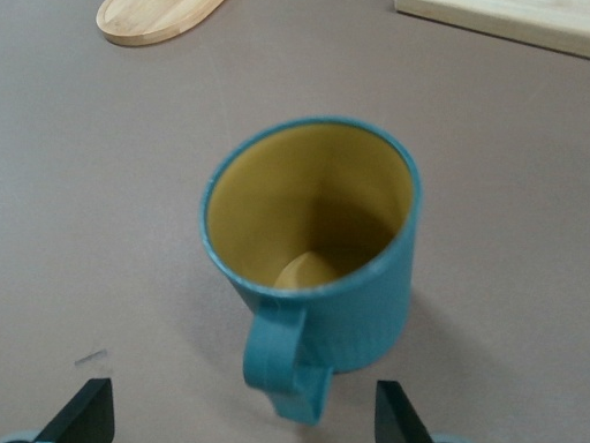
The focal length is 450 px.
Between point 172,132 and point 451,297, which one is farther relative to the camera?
point 172,132

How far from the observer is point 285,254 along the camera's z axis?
240 mm

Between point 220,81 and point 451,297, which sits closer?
point 451,297

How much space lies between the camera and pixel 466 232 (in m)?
0.257

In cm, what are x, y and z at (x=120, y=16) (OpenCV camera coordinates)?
(-18.3, -21.5, 46.4)

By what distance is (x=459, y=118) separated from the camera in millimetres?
309

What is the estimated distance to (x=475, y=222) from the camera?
0.854 ft

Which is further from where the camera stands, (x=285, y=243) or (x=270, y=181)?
(x=285, y=243)

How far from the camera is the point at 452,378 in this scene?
0.696ft

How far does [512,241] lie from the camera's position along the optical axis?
249mm

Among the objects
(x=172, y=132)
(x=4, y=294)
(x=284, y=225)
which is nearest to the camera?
(x=284, y=225)

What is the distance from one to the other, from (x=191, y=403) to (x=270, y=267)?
81 mm

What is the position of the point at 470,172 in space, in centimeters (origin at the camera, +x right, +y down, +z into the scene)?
(10.8, -3.0, 28.1)

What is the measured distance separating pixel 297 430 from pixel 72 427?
120 millimetres

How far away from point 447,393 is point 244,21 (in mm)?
372

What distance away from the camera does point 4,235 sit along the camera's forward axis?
0.321m

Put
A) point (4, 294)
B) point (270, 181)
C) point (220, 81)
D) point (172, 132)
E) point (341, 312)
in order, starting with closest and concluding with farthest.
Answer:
point (341, 312), point (270, 181), point (4, 294), point (172, 132), point (220, 81)

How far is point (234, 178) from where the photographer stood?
185 mm

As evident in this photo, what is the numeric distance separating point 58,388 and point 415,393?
0.194 m

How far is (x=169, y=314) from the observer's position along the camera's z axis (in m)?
0.259

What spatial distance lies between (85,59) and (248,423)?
400 millimetres

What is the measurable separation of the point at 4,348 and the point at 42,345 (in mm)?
27

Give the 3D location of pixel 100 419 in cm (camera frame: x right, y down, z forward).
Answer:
(-6.2, 6.3, 13.6)
